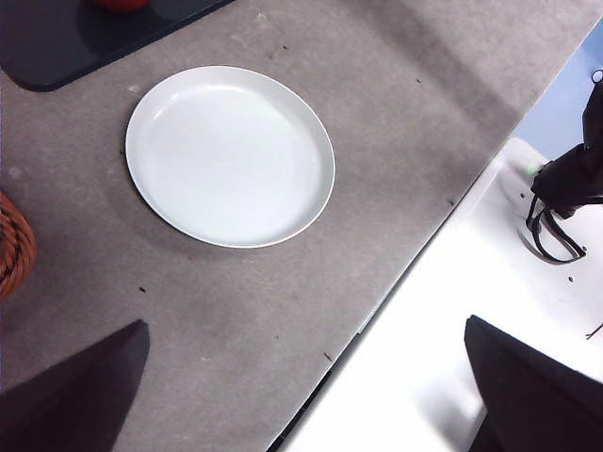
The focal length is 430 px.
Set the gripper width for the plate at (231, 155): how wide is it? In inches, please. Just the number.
7.5
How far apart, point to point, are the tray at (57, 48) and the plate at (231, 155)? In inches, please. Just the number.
7.1
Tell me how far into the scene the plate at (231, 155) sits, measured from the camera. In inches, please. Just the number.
15.8
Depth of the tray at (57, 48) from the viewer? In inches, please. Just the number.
15.2
